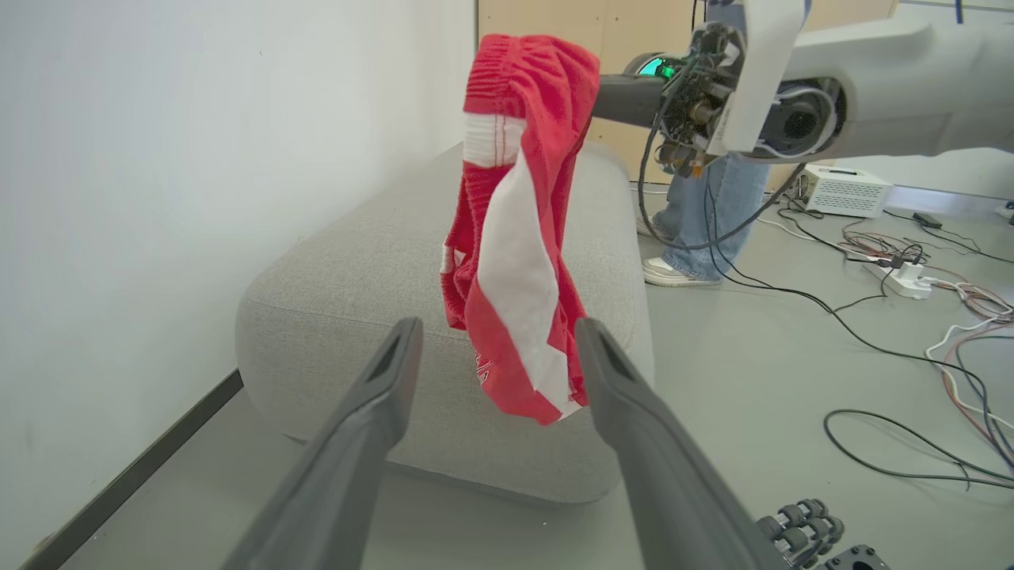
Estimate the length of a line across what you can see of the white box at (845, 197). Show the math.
True size ≈ 21.8 cm
Edges: (843, 215), (849, 169)
Size in the image = √((849 - 843)² + (215 - 169)²) = 46 px
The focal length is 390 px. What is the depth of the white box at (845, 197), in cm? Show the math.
Distance from the camera = focal length × true size / size in the image = 390 × 21.8 / 46 = 184.8 cm
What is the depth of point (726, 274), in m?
1.245
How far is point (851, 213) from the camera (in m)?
1.709
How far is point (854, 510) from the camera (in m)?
0.587
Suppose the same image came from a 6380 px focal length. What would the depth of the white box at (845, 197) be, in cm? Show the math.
Distance from the camera = focal length × true size / size in the image = 6380 × 21.8 / 46 = 3023.6 cm
